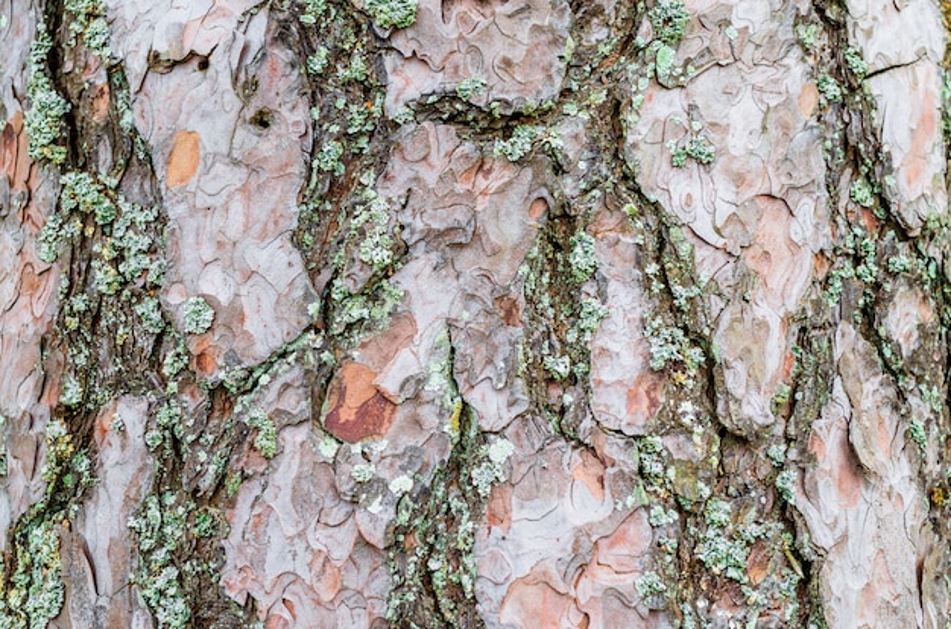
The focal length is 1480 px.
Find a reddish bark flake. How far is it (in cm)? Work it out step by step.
Position in the image: (357, 404)
Endpoints: (347, 362), (365, 438)
Apparent size = sqrt((365 - 347)^2 + (438 - 362)^2) = 78 px
Actual size: about 3.3 cm
Depth = focal length * actual size / apparent size = 1480 * 3.3 / 78 = 62.6 cm
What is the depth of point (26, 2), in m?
0.694
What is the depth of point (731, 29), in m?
0.652
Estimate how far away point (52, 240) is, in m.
0.669
